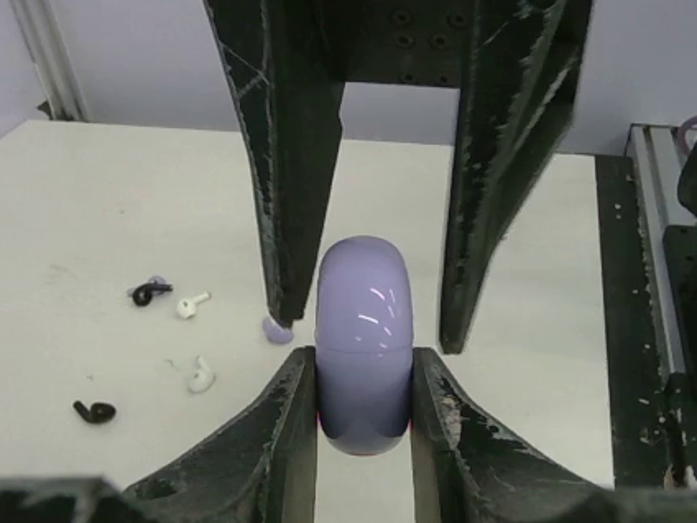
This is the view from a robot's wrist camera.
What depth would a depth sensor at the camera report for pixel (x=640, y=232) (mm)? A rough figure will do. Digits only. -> 575
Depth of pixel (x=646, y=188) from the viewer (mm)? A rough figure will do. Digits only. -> 617
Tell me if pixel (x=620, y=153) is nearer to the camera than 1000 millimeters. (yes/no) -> yes
